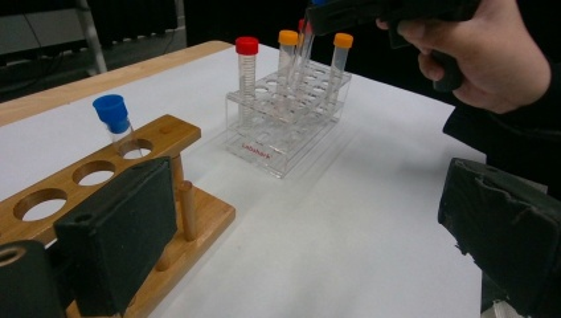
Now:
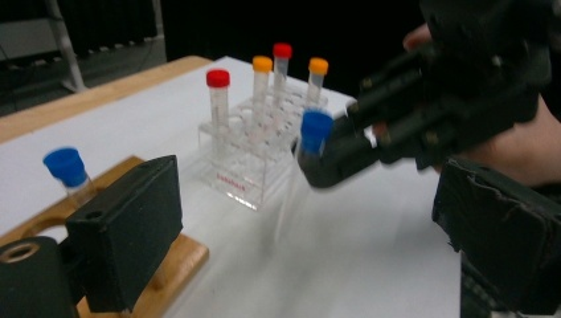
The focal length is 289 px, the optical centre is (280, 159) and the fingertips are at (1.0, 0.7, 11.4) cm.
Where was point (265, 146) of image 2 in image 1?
[290, 116]
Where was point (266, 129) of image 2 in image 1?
[291, 100]
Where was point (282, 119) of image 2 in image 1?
[306, 92]
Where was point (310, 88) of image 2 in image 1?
[333, 63]
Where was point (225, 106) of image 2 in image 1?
[252, 76]
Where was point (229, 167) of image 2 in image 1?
[255, 136]
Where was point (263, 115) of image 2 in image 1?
[288, 88]
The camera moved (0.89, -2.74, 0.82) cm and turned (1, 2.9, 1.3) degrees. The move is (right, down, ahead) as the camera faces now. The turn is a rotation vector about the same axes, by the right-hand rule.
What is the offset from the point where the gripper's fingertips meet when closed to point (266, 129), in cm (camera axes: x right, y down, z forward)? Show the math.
In image 1: (291, 100)
Lens distortion: small
Without the rotation = (291, 100) rotated by (-1, -2.9, -1.3) degrees = (275, 105)
Disparity in y = 105 - 129 = -24 px
Pixels from centre = 105 - 159 = -54 px
Depth = (focal length * move down - pixels from centre * move ahead) / disparity = (289 * (-2.74) - (-54) * 0.82) / (-24) = (-791.86 - (-44.28)) / (-24) = -747.58 / (-24) = 31.1 cm
Right of the camera = (x - centre x) * depth / focal length = (266 - 280) * 31.1 / 289 = -1.5 cm
Down from the camera = (y - centre y) * depth / focal length = (129 - 159) * 31.1 / 289 = -3.2 cm
From the fingertips = (right, down, depth) - fingertips = (-1.5, -3.2, 31.1) - (1.0, 0.7, 11.4) = (-2.5, -3.9, 19.7) cm
Between the fingers? no
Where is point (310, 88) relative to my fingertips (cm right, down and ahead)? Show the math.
In image 1: (333, 63)
Lens distortion: small
Without the rotation = (333, 63) rotated by (-1, -2.9, -1.3) degrees = (316, 68)
Disparity in y = 68 - 88 = -20 px
Pixels from centre = 68 - 159 = -91 px
Depth = (focal length * move down - pixels from centre * move ahead) / disparity = (289 * (-2.74) - (-91) * 0.82) / (-20) = (-791.86 - (-74.62)) / (-20) = -717.24 / (-20) = 35.9 cm
Right of the camera = (x - centre x) * depth / focal length = (310 - 280) * 35.9 / 289 = 3.7 cm
Down from the camera = (y - centre y) * depth / focal length = (88 - 159) * 35.9 / 289 = -8.8 cm
From the fingertips = (right, down, depth) - fingertips = (3.7, -8.8, 35.9) - (1.0, 0.7, 11.4) = (2.7, -9.5, 24.5) cm
Between the fingers? no
